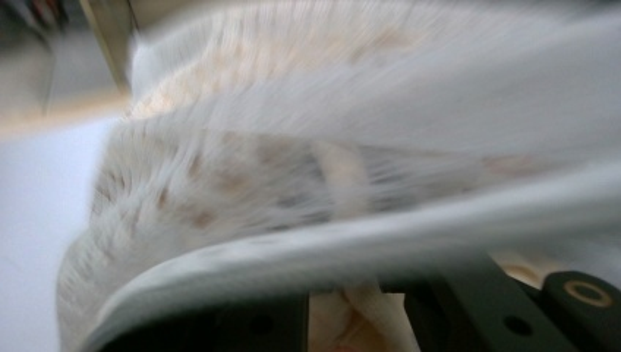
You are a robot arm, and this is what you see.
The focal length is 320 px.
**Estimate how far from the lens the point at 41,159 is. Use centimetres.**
Roughly 19.8 cm from the viewpoint.

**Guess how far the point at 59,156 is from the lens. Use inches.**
That's 7.8 in.

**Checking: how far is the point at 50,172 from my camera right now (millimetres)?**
I'd estimate 188 mm.

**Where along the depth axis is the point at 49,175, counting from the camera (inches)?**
7.3 in or so.

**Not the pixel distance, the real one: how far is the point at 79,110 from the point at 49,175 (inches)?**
About 3.1 in.

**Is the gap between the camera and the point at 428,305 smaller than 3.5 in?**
yep

